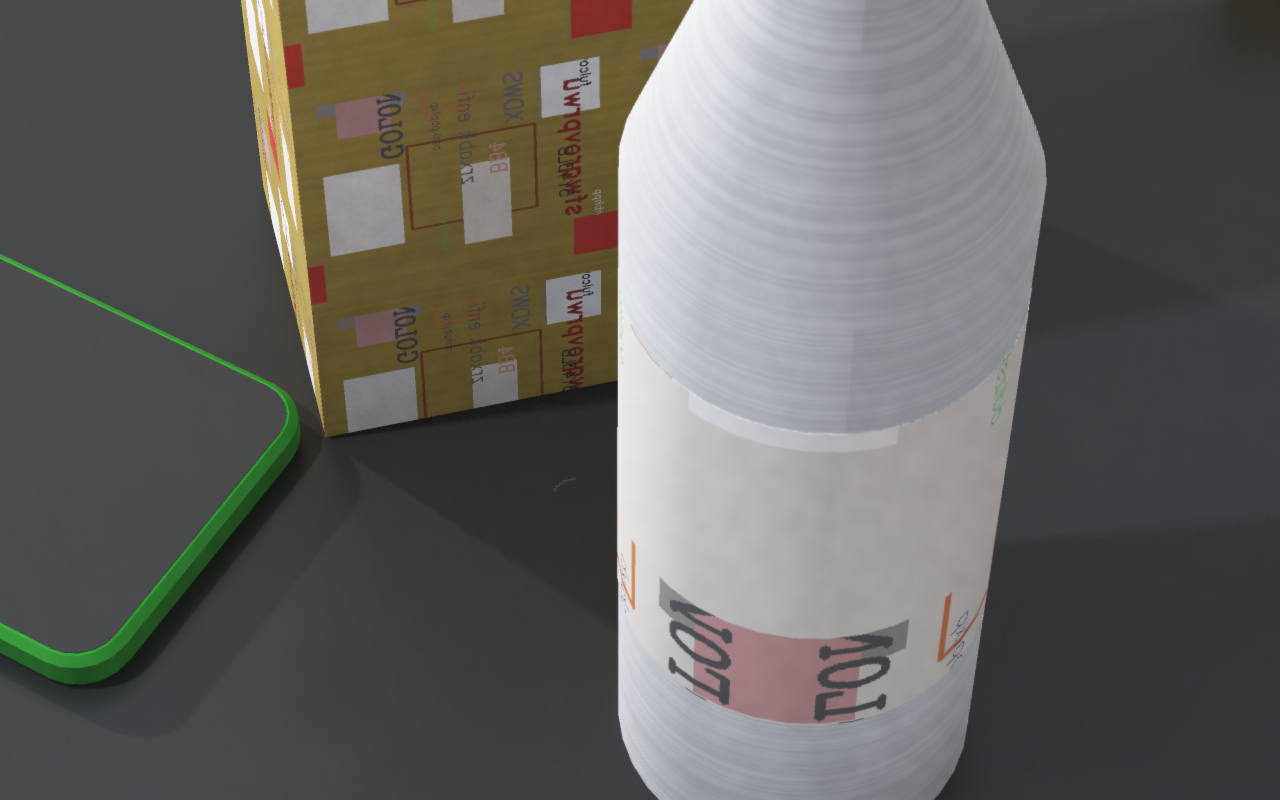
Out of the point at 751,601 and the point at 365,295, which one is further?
the point at 365,295

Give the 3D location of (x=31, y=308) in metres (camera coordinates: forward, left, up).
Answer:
(0.636, 0.112, 0.017)

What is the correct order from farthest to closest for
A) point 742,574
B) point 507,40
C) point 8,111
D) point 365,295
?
point 8,111 → point 365,295 → point 507,40 → point 742,574

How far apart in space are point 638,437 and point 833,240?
0.065 meters

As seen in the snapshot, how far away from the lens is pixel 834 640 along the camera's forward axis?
0.525 meters

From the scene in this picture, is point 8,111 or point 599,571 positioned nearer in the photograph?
point 599,571

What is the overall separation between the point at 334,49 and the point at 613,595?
0.377 ft

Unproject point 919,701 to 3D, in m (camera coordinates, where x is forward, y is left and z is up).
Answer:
(0.549, -0.044, -0.048)

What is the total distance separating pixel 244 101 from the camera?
68.0cm

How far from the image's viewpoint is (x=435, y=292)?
0.604 meters

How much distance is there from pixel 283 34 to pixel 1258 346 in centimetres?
20.3

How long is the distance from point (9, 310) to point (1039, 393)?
0.190 meters

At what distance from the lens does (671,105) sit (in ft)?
1.531

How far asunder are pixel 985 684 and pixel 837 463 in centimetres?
11.8

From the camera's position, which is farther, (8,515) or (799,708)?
(8,515)

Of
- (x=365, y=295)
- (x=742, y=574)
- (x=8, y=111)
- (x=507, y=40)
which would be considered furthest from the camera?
(x=8, y=111)

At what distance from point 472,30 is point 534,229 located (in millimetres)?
52

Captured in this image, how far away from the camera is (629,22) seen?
0.563 meters

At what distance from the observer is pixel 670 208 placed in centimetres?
46.9

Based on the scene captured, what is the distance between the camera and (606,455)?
0.626m

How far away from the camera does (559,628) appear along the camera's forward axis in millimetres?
603

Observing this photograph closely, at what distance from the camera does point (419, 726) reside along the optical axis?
59.0 cm

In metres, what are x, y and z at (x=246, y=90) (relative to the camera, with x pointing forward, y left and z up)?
(0.682, 0.078, 0.061)
